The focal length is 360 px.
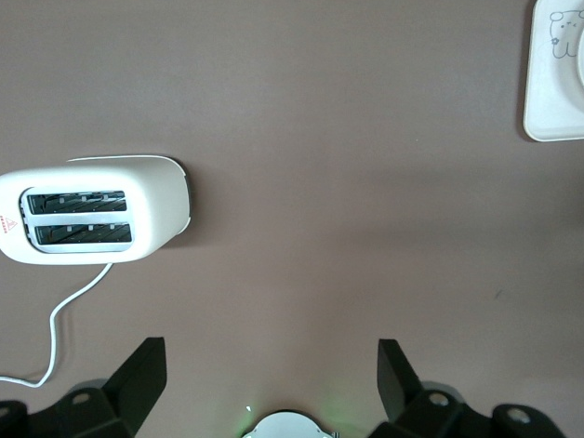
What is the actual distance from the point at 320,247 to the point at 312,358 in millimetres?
222

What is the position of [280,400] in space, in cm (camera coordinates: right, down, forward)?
(-2.3, 35.9, 70.4)

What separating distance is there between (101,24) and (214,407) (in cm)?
70.7

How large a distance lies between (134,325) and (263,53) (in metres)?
0.535

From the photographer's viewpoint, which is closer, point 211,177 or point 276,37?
point 276,37

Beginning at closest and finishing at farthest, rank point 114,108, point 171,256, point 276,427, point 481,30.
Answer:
1. point 481,30
2. point 114,108
3. point 171,256
4. point 276,427

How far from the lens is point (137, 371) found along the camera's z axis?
0.124 metres

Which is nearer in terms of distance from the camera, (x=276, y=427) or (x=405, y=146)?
(x=405, y=146)

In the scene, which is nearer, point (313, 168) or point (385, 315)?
point (313, 168)

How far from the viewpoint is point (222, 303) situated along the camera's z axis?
2.155 feet

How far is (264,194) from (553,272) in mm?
521

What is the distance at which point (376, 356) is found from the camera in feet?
2.207

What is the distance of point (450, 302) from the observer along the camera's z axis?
2.104 feet

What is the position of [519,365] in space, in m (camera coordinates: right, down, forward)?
(0.429, 0.276, 0.668)

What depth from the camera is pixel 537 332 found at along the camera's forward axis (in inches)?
25.59

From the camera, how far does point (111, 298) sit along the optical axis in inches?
26.07

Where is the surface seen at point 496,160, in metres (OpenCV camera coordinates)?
(0.330, -0.095, 0.579)

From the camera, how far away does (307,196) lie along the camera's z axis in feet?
1.980

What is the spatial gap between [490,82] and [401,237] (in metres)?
0.277

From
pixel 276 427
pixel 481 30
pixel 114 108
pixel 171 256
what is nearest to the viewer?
pixel 481 30

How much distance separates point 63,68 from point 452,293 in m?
0.747

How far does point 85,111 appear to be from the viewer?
58.1 centimetres

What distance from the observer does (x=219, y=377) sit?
27.37 inches
